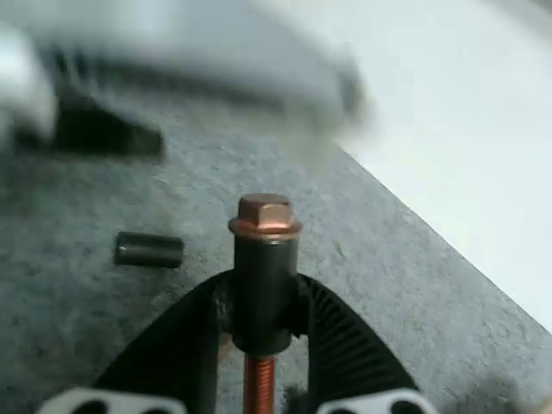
[INFO] the black sleeve at pixel 263,272 depth value: 11 centimeters
[INFO] the loose sleeve at pixel 148,250 measured length: 3 centimeters
[INFO] nearest to cam (the copper bolt|the loose sleeve at pixel 148,250): the copper bolt
